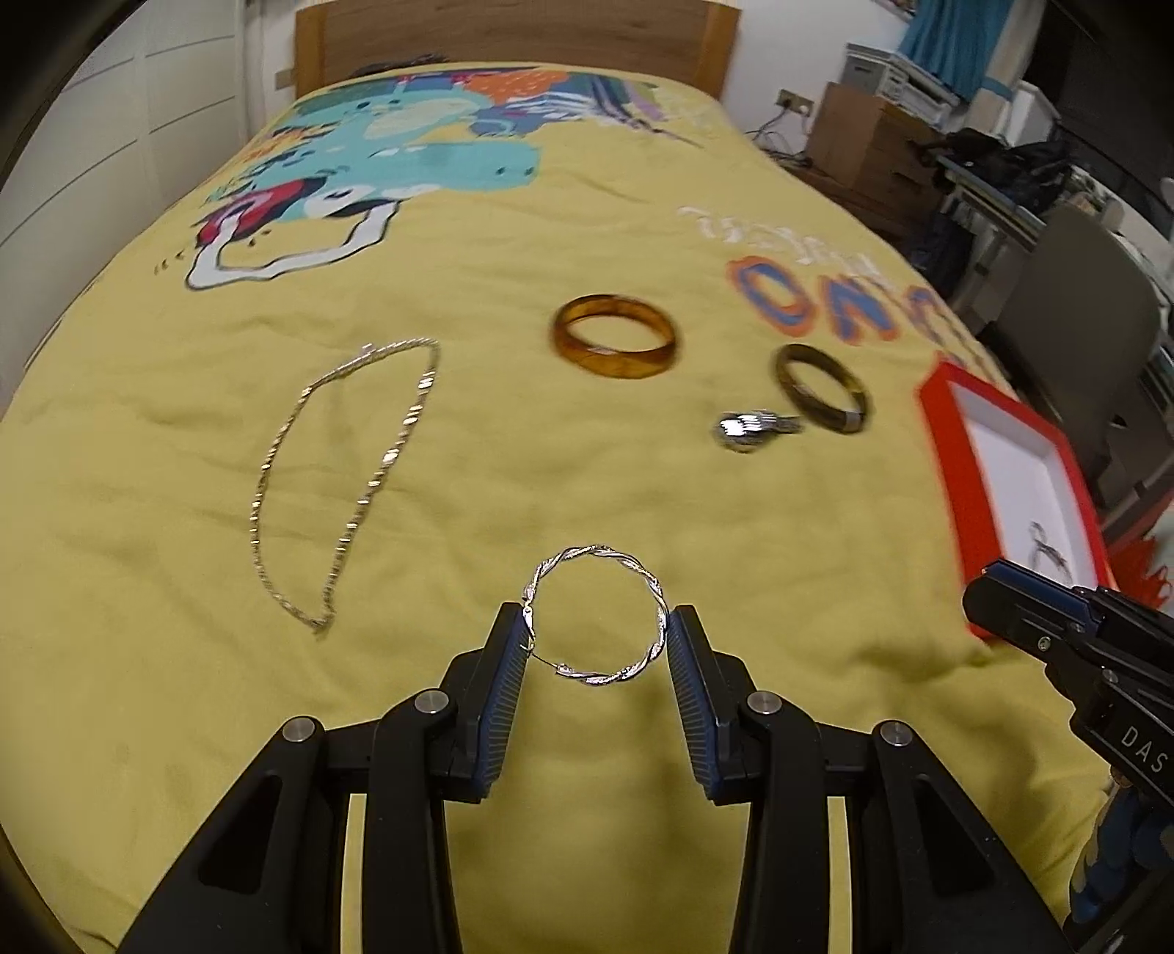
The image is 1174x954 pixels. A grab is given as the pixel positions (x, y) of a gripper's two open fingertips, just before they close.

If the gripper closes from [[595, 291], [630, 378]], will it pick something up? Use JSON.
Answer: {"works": true}

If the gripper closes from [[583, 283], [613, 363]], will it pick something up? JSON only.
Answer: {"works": false, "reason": "slips"}

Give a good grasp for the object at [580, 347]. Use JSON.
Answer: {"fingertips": [[580, 292], [652, 379]]}

